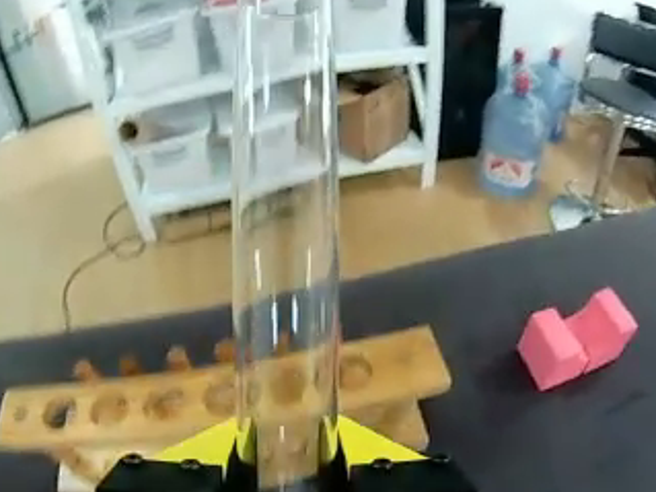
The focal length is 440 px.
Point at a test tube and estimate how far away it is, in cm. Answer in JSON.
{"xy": [282, 108], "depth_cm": 9.4}
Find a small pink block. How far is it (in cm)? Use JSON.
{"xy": [554, 355], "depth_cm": 24.2}
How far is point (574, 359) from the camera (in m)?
0.241
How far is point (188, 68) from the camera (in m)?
1.250
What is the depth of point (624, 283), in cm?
31.7
